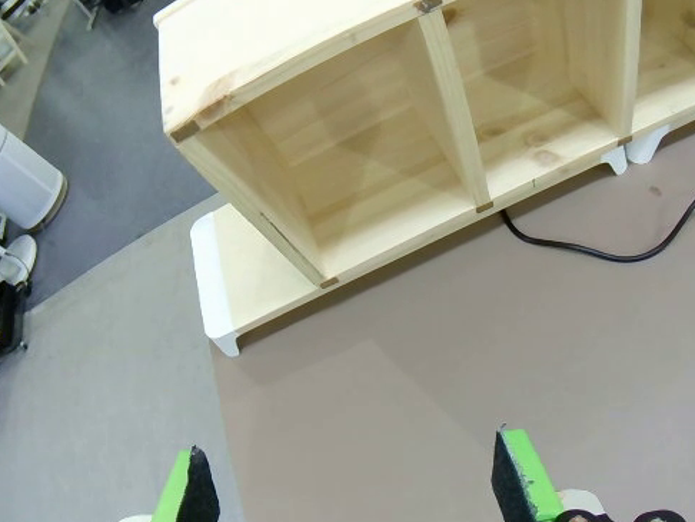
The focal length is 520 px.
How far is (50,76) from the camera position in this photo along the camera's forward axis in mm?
3705

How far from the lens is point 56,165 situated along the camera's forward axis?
286.3 cm

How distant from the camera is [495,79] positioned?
0.615m

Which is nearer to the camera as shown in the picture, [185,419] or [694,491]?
[694,491]

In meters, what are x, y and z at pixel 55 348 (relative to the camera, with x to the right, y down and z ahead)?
(-1.346, 0.374, 2.094)

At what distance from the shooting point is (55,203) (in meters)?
2.579

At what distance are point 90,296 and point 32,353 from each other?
470 millimetres

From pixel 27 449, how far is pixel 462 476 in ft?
7.194

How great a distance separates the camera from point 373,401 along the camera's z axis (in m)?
0.564

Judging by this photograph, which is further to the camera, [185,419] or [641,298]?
[185,419]

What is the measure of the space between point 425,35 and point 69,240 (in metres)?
2.548

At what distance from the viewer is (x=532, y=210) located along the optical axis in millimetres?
594

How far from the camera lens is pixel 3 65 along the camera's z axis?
4562 mm

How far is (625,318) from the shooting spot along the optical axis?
1.634ft

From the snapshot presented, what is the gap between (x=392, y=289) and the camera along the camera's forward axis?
0.618 m

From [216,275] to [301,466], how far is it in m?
0.265

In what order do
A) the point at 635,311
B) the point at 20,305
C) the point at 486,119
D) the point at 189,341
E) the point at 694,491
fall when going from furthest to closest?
the point at 20,305 > the point at 189,341 > the point at 486,119 > the point at 635,311 > the point at 694,491

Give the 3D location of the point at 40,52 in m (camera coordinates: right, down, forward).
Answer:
(-3.022, -2.089, 4.195)

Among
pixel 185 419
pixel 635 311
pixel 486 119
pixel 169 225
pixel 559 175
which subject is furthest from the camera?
pixel 169 225

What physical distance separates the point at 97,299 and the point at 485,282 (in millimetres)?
1968

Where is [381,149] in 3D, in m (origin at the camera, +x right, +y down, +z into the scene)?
(0.040, -0.138, 0.630)

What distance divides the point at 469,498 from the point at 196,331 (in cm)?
145.4

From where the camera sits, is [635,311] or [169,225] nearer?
[635,311]
